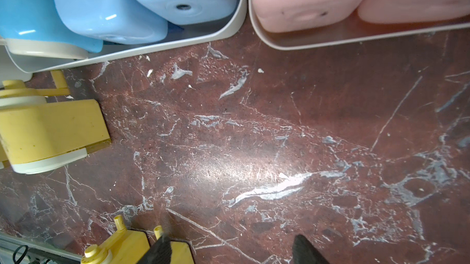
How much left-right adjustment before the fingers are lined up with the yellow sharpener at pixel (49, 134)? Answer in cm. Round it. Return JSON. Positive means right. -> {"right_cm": -19}
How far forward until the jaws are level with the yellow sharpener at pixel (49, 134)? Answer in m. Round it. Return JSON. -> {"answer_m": 0.10}
